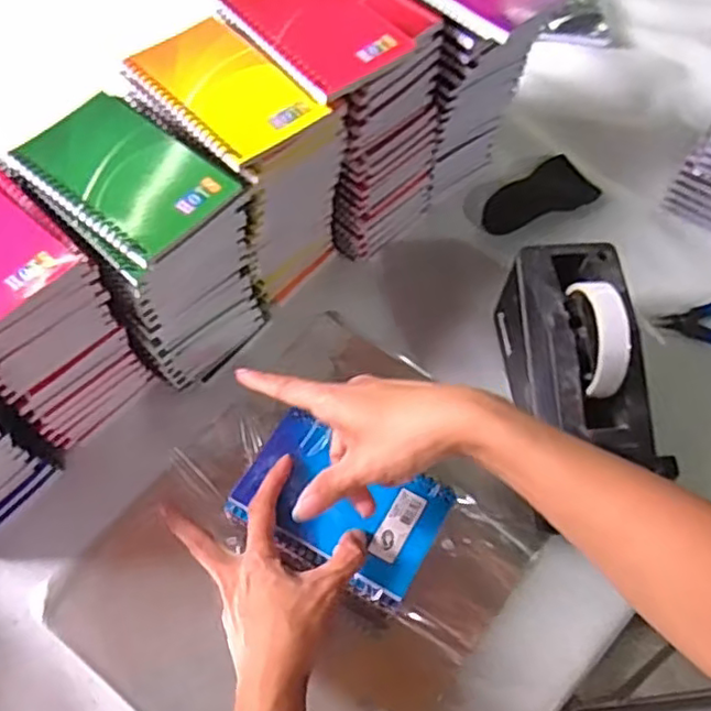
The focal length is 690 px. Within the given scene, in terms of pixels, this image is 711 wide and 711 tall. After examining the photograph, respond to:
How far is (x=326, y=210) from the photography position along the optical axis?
1.849 ft

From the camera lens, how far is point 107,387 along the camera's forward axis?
510 mm

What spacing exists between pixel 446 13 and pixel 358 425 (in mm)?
313

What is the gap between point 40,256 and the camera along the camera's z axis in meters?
0.403

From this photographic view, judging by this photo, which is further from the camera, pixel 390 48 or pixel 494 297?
pixel 494 297

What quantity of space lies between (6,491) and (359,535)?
0.251 meters

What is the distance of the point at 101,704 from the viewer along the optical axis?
42.2 cm

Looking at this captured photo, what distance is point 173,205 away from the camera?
0.422 meters

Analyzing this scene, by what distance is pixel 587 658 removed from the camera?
0.454 meters

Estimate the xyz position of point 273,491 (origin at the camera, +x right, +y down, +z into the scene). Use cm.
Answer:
(-5.3, 8.8, 43.8)

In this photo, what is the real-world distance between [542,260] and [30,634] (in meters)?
0.442

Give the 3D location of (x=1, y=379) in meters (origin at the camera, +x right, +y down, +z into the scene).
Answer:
(-0.220, 0.015, 0.424)

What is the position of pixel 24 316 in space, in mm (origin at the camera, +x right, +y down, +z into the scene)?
(-194, -22, 404)

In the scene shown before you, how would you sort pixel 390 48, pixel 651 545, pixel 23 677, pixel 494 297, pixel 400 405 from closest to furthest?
pixel 651 545
pixel 400 405
pixel 23 677
pixel 390 48
pixel 494 297

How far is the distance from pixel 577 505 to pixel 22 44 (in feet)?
2.400

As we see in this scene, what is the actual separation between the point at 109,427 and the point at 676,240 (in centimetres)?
52.2

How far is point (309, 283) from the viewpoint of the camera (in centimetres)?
62.0

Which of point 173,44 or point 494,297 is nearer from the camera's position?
point 173,44

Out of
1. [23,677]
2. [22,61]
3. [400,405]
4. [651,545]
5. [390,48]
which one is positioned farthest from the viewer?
[22,61]

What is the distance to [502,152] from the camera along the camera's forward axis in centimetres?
69.5

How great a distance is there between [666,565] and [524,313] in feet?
0.789

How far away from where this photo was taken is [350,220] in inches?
23.03

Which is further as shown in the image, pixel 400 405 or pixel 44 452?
pixel 44 452
